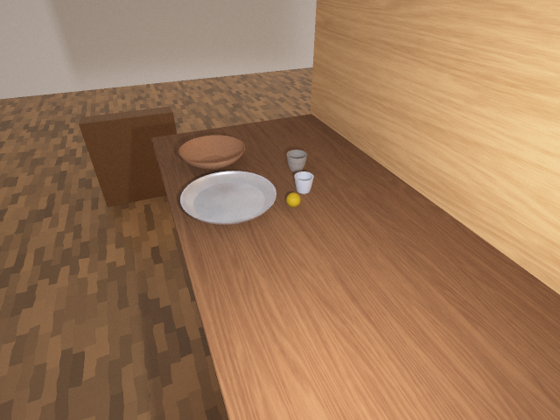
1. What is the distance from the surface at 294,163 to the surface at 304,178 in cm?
8
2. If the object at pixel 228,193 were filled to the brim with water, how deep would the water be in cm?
2
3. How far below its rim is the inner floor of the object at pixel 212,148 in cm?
5
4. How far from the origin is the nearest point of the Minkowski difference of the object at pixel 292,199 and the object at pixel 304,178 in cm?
4
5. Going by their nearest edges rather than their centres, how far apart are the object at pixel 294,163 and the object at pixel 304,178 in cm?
7
